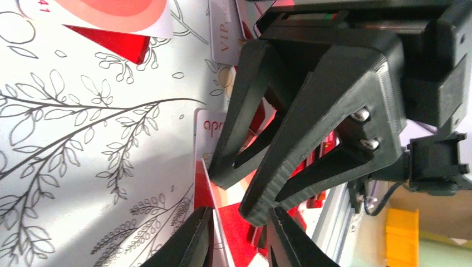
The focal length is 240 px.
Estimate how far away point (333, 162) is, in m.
0.116
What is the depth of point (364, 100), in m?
0.083
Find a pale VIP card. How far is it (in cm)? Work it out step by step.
Position in the image: (141, 18)
Edges: (31, 18), (171, 18)
Span in pixels = 171 - 31 = 140 px
Real span ≈ 5.2 cm
Distance = focal length · real span / span in pixels = 240 · 5.2 / 140 = 8.9 cm
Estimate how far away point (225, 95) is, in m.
0.142
